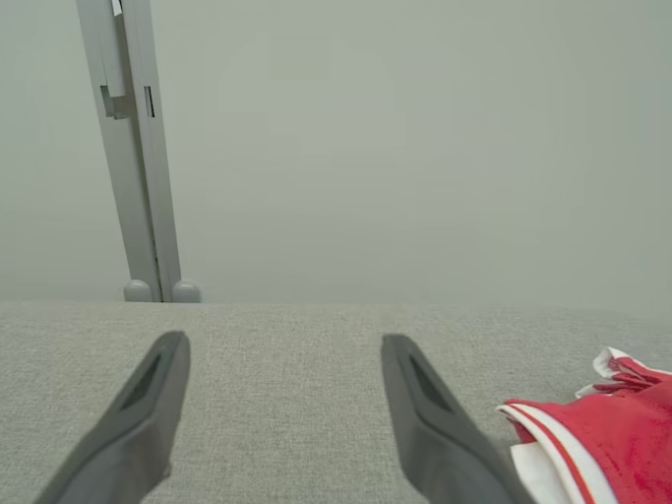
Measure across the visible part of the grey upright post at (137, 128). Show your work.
Real size ≈ 7.9 cm
Edge pixels: (102, 134), (163, 124)
Size in the image = √((163 - 102)² + (134 - 124)²) = 62 px
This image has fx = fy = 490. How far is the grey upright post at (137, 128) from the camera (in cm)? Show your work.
Depth = focal length · real size / size in the image = 490 · 7.9 / 62 = 62.4 cm
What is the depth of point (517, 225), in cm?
64.3
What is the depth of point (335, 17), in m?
0.542
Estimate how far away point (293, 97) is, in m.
0.584
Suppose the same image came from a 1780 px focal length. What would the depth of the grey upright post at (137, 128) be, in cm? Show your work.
Depth = focal length · real size / size in the image = 1780 · 7.9 / 62 = 226.8 cm
